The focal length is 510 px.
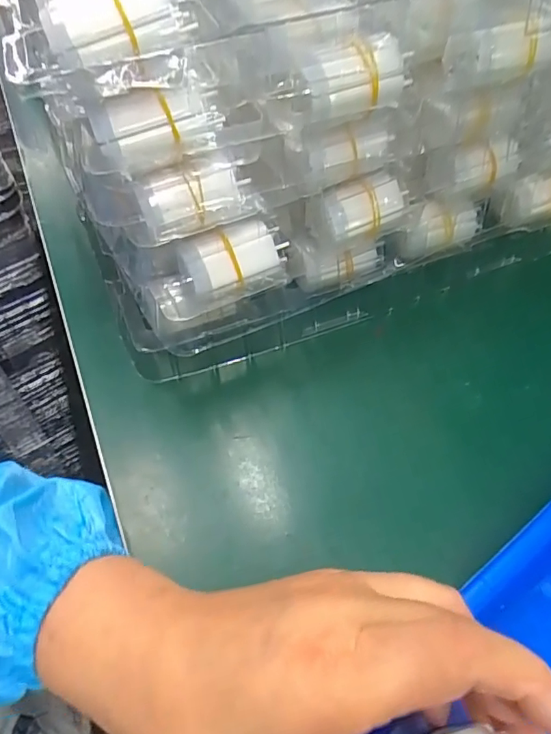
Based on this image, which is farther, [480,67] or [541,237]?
[541,237]

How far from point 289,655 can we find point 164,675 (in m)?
0.046

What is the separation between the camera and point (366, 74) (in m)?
0.267

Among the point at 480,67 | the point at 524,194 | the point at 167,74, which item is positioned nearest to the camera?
the point at 167,74

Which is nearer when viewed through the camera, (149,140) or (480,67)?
(149,140)

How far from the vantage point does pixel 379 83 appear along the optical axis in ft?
0.898

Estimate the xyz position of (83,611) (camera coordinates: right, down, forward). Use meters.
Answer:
(-0.074, 0.094, 0.196)

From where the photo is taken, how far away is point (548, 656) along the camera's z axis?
0.230 m

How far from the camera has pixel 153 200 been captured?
0.265 metres

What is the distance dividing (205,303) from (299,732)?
0.729 ft

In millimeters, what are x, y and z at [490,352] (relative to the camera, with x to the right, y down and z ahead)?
(169, -12, 401)

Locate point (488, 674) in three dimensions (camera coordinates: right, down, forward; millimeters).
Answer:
(61, 88, 146)

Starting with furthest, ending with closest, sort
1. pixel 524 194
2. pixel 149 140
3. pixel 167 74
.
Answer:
pixel 524 194, pixel 149 140, pixel 167 74

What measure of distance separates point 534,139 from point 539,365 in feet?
0.544

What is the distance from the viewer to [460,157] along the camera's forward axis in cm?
34.1

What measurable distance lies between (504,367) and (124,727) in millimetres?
349

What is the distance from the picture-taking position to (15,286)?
58.1 cm

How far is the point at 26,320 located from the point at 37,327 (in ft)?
0.068

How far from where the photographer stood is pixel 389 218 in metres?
0.336

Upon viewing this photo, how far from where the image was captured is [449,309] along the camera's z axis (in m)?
0.386

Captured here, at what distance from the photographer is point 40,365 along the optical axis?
2.264 ft

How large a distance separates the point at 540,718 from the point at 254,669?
0.282 ft

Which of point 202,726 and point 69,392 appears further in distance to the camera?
point 69,392
